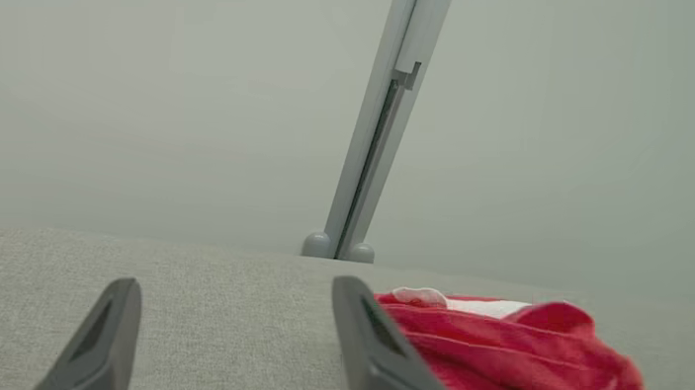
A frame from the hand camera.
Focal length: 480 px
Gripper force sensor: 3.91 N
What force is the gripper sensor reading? The gripper force sensor reads 3.91 N.
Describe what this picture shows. Two dark gripper fingers point over a grey surface with a crumpled red and white cloth on the right, and a slanted grey metal post stands against a pale background.
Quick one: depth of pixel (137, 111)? 62.0 cm
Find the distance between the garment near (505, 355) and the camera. 20.6 cm
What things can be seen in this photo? A red and white cloth, a grey fabric-like surface, a grey metal post, a pale wall or panel, and two dark gripper fingers.
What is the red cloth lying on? A grey fabric-like surface.
